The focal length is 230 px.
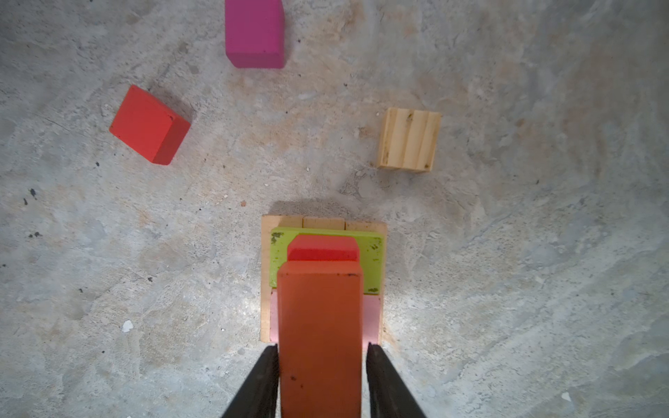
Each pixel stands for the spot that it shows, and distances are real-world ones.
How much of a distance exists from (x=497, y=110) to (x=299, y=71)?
12.2 centimetres

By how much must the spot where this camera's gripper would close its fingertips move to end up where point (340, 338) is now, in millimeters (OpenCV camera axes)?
(7, -14, -13)

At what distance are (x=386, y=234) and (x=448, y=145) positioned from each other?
0.217ft

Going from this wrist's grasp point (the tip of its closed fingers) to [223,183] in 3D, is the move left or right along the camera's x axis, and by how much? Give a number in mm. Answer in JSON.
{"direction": "left", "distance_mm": 63}

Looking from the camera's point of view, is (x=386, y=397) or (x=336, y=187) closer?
(x=386, y=397)

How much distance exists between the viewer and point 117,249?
160 mm

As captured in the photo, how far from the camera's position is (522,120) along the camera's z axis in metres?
0.141

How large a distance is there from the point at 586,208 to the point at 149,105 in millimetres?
269

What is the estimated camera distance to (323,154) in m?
0.148

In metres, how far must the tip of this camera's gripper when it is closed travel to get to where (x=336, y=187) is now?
0.092

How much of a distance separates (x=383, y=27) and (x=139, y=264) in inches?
8.29

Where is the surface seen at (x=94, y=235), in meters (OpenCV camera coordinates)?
(-0.155, 0.006, 0.159)

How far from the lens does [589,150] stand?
142 millimetres

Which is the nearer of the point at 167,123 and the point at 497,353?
the point at 167,123

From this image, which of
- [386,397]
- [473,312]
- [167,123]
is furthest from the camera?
[473,312]

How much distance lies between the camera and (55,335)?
168 mm

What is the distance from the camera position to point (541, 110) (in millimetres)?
140

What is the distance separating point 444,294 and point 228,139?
6.66 inches

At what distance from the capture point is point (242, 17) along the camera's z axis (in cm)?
12.7

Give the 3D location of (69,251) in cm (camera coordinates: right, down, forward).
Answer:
(-17.4, 1.6, 16.1)

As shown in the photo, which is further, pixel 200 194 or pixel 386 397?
pixel 200 194

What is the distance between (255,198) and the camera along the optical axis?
0.152m

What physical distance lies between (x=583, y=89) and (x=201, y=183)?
238 millimetres

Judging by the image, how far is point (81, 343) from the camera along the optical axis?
16.8 cm

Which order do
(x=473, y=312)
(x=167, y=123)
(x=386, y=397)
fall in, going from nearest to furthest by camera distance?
(x=386, y=397), (x=167, y=123), (x=473, y=312)

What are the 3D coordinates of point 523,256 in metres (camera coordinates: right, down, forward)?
(0.129, 0.019, 0.150)

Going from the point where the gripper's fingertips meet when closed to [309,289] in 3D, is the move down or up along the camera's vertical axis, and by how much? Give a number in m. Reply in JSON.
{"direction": "up", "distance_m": 0.030}
